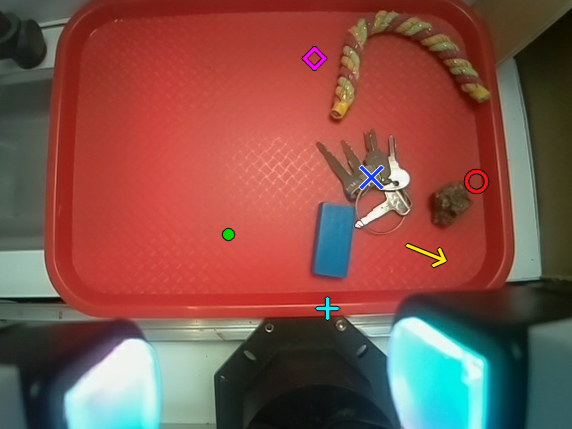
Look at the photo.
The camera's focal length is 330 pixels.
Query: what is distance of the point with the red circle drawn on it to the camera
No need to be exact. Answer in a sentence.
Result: The z-distance from the camera to the point with the red circle drawn on it is 311 mm.
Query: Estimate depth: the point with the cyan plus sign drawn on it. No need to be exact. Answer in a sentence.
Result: The photo places the point with the cyan plus sign drawn on it at a depth of 278 mm.
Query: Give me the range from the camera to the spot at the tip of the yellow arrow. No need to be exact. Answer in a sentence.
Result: The spot at the tip of the yellow arrow sits 301 mm from the camera.
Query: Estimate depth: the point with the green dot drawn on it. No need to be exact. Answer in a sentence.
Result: The z-distance from the camera to the point with the green dot drawn on it is 296 mm.
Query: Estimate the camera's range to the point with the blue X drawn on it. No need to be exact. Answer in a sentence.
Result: Seen from the camera, the point with the blue X drawn on it lies at a depth of 300 mm.
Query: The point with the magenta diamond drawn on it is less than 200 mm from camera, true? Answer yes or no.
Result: no
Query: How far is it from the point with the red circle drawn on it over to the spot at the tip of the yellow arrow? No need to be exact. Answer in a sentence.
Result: The distance of the point with the red circle drawn on it from the spot at the tip of the yellow arrow is about 82 mm.
